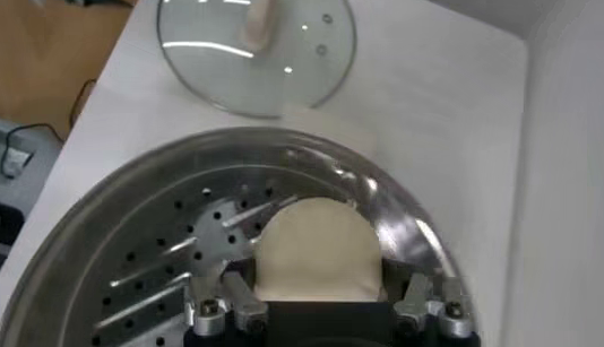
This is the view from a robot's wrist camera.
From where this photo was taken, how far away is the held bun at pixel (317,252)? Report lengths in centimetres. 22.4 cm
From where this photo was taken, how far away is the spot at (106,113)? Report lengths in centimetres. 46.9 cm
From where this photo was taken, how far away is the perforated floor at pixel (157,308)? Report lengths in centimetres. 28.4 cm
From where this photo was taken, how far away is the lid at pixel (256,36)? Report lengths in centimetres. 50.2 cm
